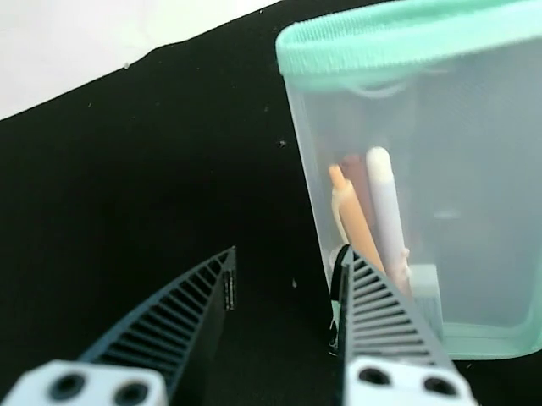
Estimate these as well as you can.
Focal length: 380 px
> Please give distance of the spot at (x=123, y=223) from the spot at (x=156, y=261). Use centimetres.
approx 5.4 cm
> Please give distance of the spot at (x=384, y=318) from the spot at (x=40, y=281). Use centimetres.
approx 34.9 cm
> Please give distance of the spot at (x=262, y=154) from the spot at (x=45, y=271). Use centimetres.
approx 22.5 cm
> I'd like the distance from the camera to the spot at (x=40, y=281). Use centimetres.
It's roughly 35.2 cm from the lens.
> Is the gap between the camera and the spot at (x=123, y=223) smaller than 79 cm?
Yes.
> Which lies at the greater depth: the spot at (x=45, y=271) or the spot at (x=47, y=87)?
The spot at (x=47, y=87) sits farther back.
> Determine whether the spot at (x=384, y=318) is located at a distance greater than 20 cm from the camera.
No.
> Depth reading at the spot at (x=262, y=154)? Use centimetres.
Somewhere near 34.6 cm.
